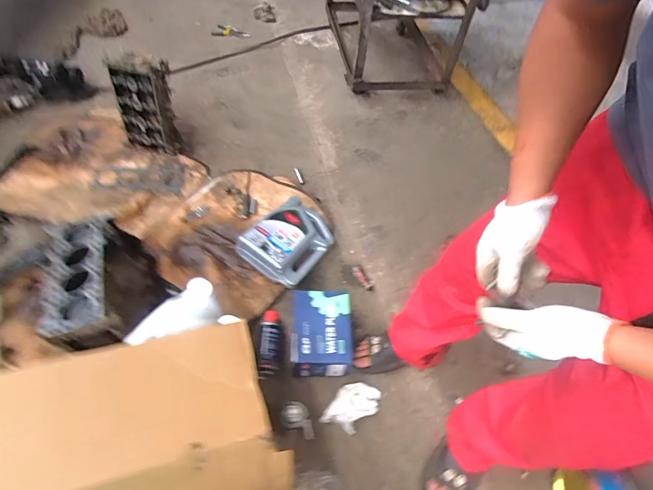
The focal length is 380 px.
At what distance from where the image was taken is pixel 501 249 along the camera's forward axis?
51.2cm

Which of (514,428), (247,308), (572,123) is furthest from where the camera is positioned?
(247,308)

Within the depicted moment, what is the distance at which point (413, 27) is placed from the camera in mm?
2167

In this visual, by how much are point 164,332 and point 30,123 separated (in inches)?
50.48

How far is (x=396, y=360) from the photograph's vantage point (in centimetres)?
108.8

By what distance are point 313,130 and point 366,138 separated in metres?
0.24

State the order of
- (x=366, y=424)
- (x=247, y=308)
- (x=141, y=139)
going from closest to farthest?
(x=366, y=424), (x=247, y=308), (x=141, y=139)

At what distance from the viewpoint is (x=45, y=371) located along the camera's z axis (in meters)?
0.70

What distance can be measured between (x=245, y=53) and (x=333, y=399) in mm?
1834

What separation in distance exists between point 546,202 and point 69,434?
83.5 cm

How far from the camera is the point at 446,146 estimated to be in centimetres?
169.1

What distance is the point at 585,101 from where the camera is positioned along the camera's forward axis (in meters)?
0.41

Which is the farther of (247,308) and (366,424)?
(247,308)

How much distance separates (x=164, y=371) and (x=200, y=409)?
0.11 m

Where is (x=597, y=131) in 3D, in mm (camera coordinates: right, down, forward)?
(353, -148, 491)

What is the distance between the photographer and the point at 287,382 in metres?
1.06

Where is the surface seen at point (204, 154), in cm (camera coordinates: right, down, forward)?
(-50.5, -37.4, 156.4)

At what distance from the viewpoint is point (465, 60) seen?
214.2 centimetres

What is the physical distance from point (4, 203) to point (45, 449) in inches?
38.95

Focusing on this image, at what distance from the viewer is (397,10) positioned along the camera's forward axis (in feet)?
4.86

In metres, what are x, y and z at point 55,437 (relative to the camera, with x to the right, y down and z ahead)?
(-0.464, 0.329, 0.644)

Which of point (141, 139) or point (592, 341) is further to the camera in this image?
point (141, 139)

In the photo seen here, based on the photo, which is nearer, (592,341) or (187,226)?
(592,341)
